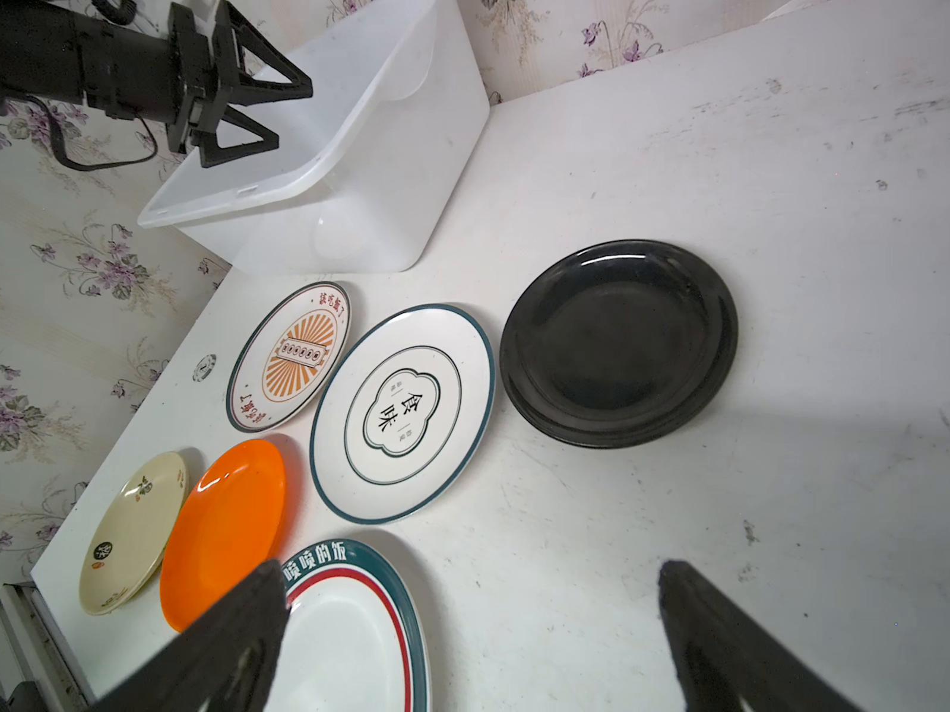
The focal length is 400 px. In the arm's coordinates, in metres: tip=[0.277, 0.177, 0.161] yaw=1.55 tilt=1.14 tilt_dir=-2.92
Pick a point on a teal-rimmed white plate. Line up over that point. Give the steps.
Teal-rimmed white plate: at (408, 399)
Going straight down, the gripper lands at: (604, 618)
Offset right in the image ≈ -0.131 m
Offset up in the image ≈ 0.151 m
Image right, in the arm's axes = (cos(yaw), sin(yaw)) = (cos(1.55), sin(1.55)) = (0.021, 1.000)
Image up, in the arm's axes = (-sin(yaw), cos(yaw)) = (-1.000, 0.021)
Move = offset right × image right + offset up × image up = -0.131 × (0.021, 1.000) + 0.151 × (-1.000, 0.021) = (-0.154, -0.128) m
Goal = tip + move = (0.277, 0.177) + (-0.154, -0.128) = (0.123, 0.049) m
Length of the move = √((-0.154)² + (-0.128)²) = 0.200 m
Lined up before moving (within 0.02 m)? 0.200 ≥ 0.02, so no
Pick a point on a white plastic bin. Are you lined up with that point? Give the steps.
White plastic bin: at (332, 203)
Going straight down, the gripper lands at: (604, 618)
Offset right in the image ≈ -0.152 m
Offset up in the image ≈ 0.288 m
Image right, in the arm's axes = (cos(yaw), sin(yaw)) = (cos(1.55), sin(1.55)) = (0.021, 1.000)
Image up, in the arm's axes = (-sin(yaw), cos(yaw)) = (-1.000, 0.021)
Move = offset right × image right + offset up × image up = -0.152 × (0.021, 1.000) + 0.288 × (-1.000, 0.021) = (-0.291, -0.146) m
Goal = tip + move = (0.277, 0.177) + (-0.291, -0.146) = (-0.014, 0.031) m
Length of the move = √((-0.291)² + (-0.146)²) = 0.326 m
Lined up (within 0.02 m)? 0.326 ≥ 0.02, so no
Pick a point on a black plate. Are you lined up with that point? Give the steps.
Black plate: at (621, 327)
Going straight down, the gripper lands at: (604, 618)
Offset right in the image ≈ 0.045 m
Offset up in the image ≈ 0.160 m
Image right, in the arm's axes = (cos(yaw), sin(yaw)) = (cos(1.55), sin(1.55)) = (0.021, 1.000)
Image up, in the arm's axes = (-sin(yaw), cos(yaw)) = (-1.000, 0.021)
Move = offset right × image right + offset up × image up = 0.045 × (0.021, 1.000) + 0.160 × (-1.000, 0.021) = (-0.159, 0.048) m
Goal = tip + move = (0.277, 0.177) + (-0.159, 0.048) = (0.118, 0.225) m
Length of the move = √((-0.159)² + 0.048²) = 0.166 m
Lined up (within 0.02 m)? 0.166 ≥ 0.02, so no
